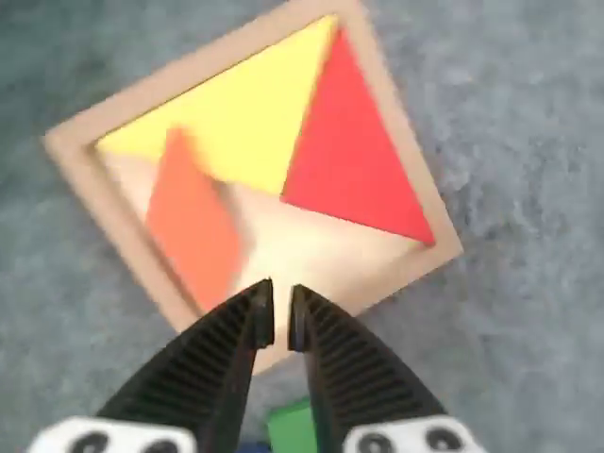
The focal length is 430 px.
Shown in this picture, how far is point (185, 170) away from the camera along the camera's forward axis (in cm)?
15.7

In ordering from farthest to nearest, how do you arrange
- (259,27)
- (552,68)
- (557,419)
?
(557,419) > (552,68) > (259,27)

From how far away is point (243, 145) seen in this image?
0.162 m

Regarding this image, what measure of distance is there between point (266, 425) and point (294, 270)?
74 mm

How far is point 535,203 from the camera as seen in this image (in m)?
0.203

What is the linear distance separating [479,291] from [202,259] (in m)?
0.133

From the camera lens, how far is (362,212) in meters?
0.177

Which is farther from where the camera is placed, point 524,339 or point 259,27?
point 524,339

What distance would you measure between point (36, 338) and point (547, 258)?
23.3 cm

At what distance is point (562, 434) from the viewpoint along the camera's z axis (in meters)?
0.236

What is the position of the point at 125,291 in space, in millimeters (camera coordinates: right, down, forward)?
(-71, 29, 176)

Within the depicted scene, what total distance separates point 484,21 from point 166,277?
0.169m

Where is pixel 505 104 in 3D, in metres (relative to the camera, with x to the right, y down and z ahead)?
(0.092, -0.052, 0.190)

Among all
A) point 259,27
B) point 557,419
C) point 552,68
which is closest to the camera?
point 259,27

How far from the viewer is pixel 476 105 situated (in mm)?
187

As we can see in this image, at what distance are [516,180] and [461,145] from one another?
33 millimetres

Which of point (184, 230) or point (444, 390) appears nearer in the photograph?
point (184, 230)

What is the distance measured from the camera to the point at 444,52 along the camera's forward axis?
0.180 metres

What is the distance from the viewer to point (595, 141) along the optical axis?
0.202 m

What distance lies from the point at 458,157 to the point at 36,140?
171 mm

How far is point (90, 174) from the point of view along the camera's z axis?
0.158 metres

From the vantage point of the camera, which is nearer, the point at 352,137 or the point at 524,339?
the point at 352,137

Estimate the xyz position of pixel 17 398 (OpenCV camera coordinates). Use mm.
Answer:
(-116, 73, 177)
